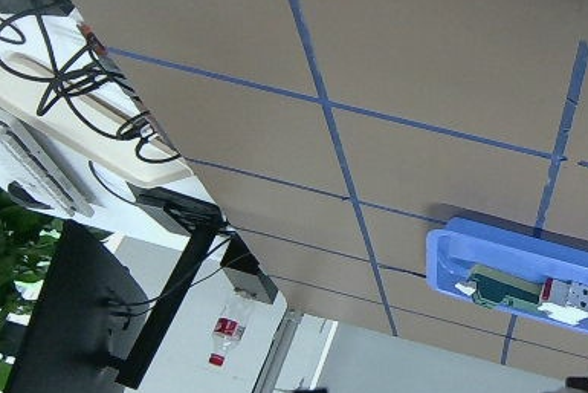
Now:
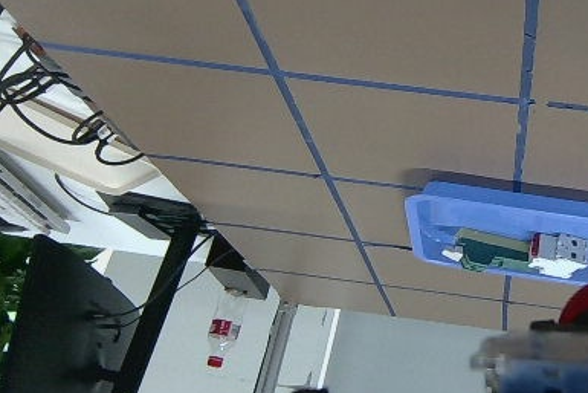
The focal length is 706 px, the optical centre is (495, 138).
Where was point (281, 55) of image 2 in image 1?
[332, 87]
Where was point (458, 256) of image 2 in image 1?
[471, 290]
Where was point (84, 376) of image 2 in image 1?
[93, 361]
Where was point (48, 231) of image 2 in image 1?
[72, 213]
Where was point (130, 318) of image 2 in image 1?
[142, 309]
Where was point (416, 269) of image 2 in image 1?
[426, 296]
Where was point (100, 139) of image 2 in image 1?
[141, 137]
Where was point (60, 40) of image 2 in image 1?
[126, 48]
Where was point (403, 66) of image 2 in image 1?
[447, 112]
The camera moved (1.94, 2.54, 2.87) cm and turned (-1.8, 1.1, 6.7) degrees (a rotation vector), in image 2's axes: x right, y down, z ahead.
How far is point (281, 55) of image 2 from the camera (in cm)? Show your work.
Same point in image 1: (332, 87)
Lens distortion: small
Without the rotation = (332, 87) rotated by (1.8, -1.1, -6.7) degrees = (311, 85)
Disparity in x = 311 − 281 = 30 px
Pixels from centre = 311 − 495 = -184 px
Depth = (focal length × move right − pixels from centre × move ahead) / disparity = (706 × 1.94 − (-184) × 2.87) / 30 = (1369.64 − (-528.08)) / 30 = 1897.72 / 30 = 63.3 cm
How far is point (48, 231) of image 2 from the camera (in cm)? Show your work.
Same point in image 1: (72, 213)
Lens distortion: small
Without the rotation = (72, 213) rotated by (1.8, -1.1, -6.7) degrees = (66, 241)
Disparity in x = 66 − 48 = 18 px
Pixels from centre = 66 − 495 = -429 px
Depth = (focal length × move right − pixels from centre × move ahead) / disparity = (706 × 1.94 − (-429) × 2.87) / 18 = (1369.64 − (-1231.23)) / 18 = 2600.87 / 18 = 144.5 cm
